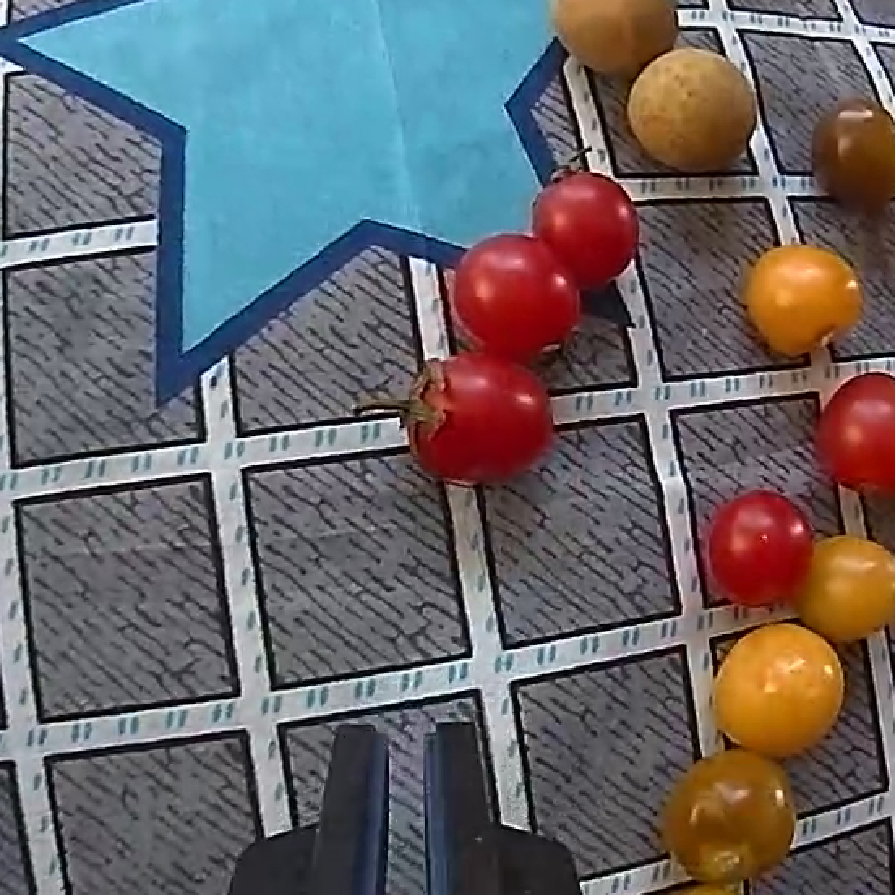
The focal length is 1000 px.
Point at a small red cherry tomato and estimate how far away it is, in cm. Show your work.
Location: (753, 540)
Endpoints: (758, 490), (758, 603)
Size in the image = 603 − 490 = 113 px
Actual size ≈ 2.0 cm
Depth = focal length × actual size ÷ size in the image = 1000 × 2.0 ÷ 113 = 17.7 cm
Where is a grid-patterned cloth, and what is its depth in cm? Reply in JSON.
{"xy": [94, 621], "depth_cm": 16.4}
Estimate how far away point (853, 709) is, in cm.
18.1
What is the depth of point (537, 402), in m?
0.171
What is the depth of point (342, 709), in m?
0.167
